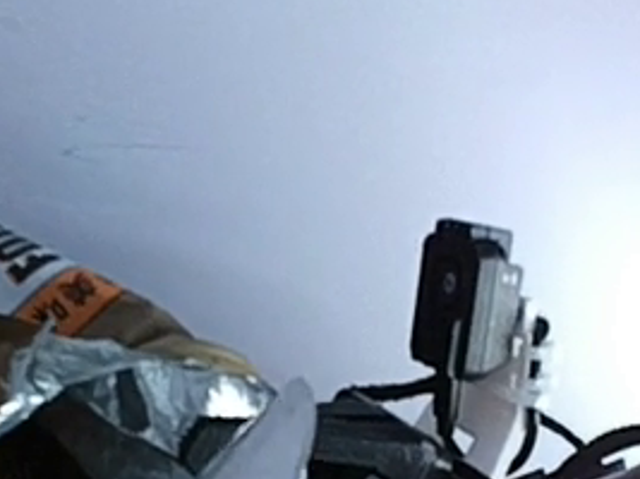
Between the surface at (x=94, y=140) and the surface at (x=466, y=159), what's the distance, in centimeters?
33.3 centimeters
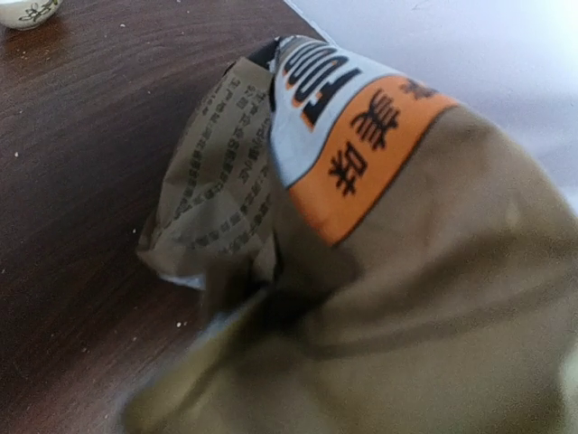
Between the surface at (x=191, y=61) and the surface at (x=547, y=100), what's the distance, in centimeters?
54.0 centimeters
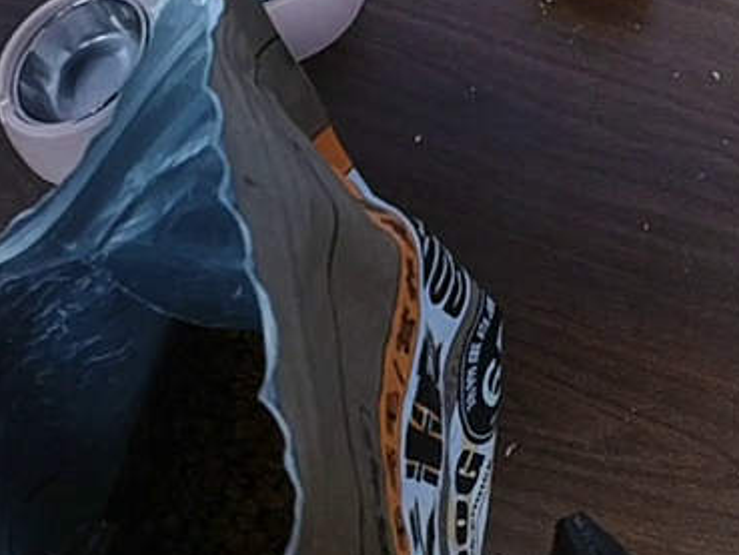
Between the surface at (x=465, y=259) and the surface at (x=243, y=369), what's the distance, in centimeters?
18.1 centimeters
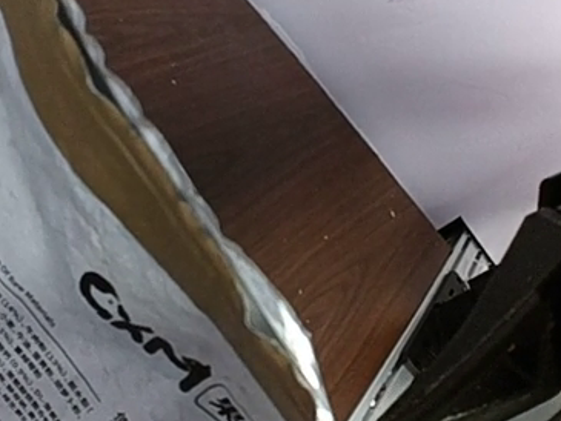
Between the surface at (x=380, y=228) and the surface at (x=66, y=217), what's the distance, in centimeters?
55.3 centimeters
